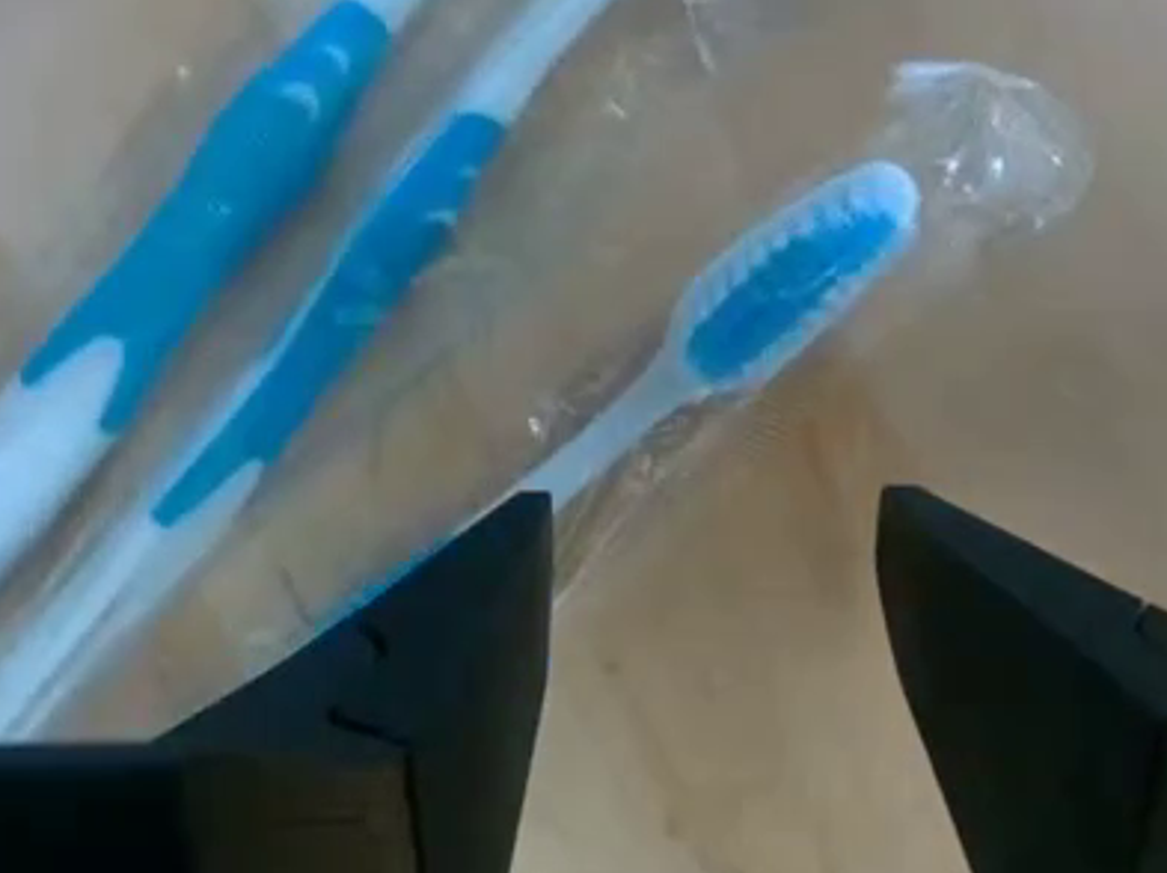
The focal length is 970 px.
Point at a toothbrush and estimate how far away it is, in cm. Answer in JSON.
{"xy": [31, 452], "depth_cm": 12.0}
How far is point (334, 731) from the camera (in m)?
0.057
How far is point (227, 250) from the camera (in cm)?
11.2
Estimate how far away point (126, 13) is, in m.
0.116
